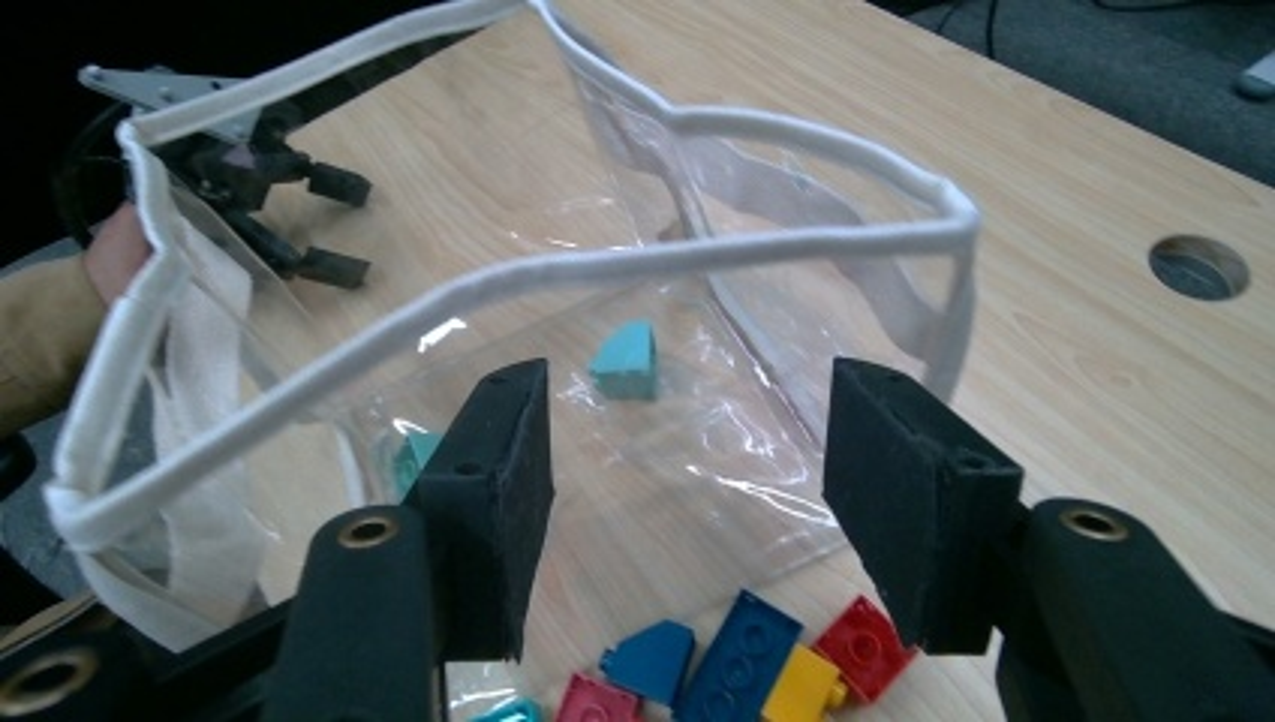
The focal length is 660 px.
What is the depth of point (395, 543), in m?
0.064
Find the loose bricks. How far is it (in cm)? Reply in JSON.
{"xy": [738, 663], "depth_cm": 28.5}
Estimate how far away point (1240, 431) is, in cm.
32.0
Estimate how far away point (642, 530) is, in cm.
33.0
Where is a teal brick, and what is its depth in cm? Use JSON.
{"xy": [626, 362], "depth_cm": 34.8}
